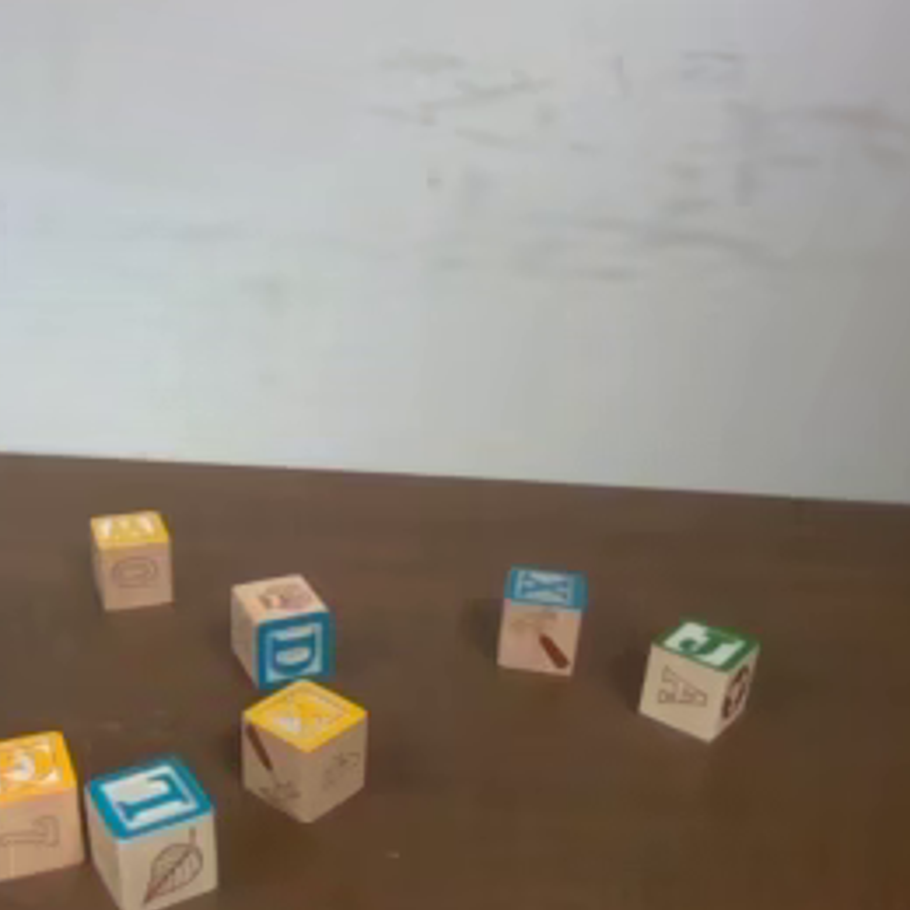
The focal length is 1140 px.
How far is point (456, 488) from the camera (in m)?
0.61
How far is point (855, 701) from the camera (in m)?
0.45
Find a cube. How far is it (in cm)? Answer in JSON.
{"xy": [152, 820], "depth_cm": 32.6}
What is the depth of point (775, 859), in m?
0.36
